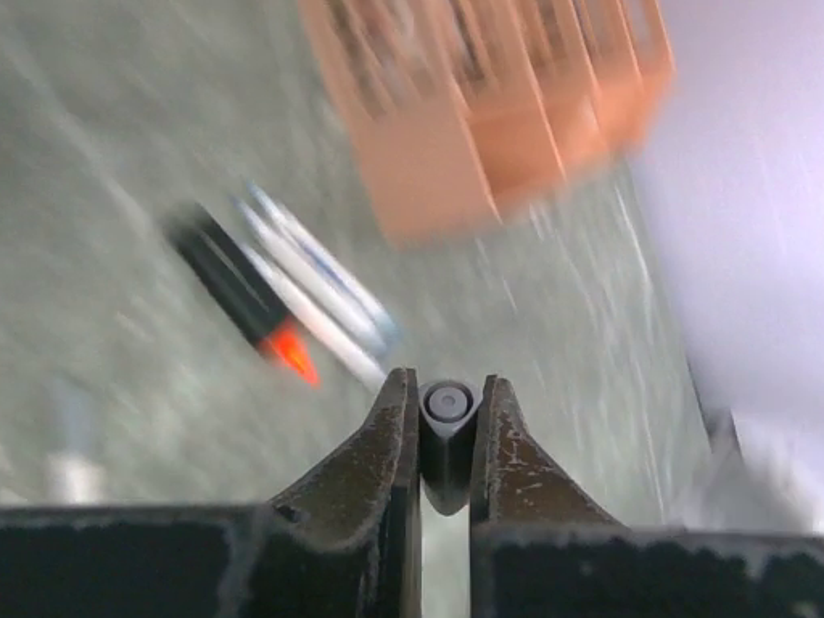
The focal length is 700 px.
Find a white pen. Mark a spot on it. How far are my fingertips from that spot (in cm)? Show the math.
Where the fingertips would meet: pixel (460, 392), depth ≈ 14.9 cm
White pen: pixel (276, 213), depth ≈ 36.8 cm
Ahead = object depth - fingertip depth = 36.8 - 14.9 = 21.9 cm
Right of the fingertips ≈ -10.7 cm
Down from the fingertips ≈ -6.9 cm
Distance = √(ahead² + right² + down²) = √(21.9² + (-10.7)² + (-6.9)²) = 25.3 cm
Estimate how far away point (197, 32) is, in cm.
34.9
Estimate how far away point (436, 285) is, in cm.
46.0
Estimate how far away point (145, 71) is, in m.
0.326
